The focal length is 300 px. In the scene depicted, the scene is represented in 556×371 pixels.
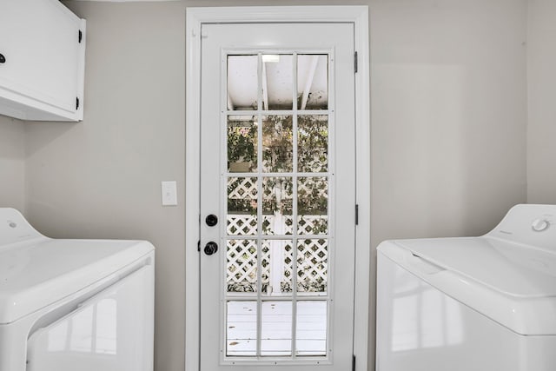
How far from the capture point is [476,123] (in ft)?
5.05

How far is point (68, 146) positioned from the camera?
155 cm

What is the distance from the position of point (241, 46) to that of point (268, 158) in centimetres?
60

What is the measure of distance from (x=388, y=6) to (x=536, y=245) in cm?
129

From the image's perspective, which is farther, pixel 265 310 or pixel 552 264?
pixel 265 310

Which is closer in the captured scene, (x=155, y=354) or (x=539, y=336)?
(x=539, y=336)

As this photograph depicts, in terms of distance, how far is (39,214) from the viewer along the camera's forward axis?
5.09ft

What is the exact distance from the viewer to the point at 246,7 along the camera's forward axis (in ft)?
5.00

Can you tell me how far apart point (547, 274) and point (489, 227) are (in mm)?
808

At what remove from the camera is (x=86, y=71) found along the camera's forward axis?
155 centimetres

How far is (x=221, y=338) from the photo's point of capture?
1528 millimetres

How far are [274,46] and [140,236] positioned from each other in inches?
47.6

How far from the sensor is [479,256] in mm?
1010

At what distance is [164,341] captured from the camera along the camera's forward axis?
1538mm

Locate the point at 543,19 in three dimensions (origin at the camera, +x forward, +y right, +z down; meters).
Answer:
(1.46, 1.31, -0.82)

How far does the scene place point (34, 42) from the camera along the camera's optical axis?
1226 mm

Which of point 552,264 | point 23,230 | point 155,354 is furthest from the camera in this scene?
point 155,354

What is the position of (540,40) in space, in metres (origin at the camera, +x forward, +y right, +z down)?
(1.47, 1.30, -0.72)

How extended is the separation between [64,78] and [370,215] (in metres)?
1.64

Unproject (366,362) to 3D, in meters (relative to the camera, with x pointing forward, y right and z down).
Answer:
(1.51, 0.45, 0.90)

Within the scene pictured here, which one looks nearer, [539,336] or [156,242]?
[539,336]

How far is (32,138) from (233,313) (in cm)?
139

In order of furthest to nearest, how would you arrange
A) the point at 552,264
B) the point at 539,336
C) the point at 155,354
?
the point at 155,354 > the point at 552,264 > the point at 539,336
